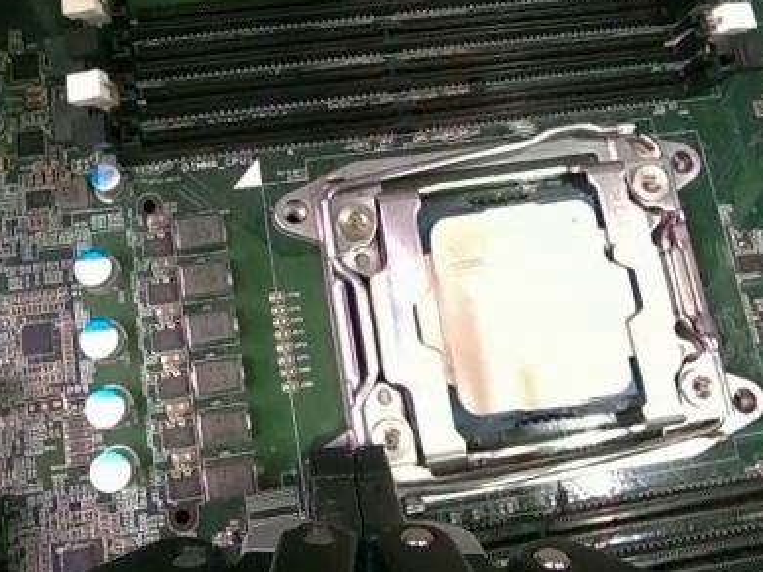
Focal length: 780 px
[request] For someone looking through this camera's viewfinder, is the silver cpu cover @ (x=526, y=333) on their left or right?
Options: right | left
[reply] right
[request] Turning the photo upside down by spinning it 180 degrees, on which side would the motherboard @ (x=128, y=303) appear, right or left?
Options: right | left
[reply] right
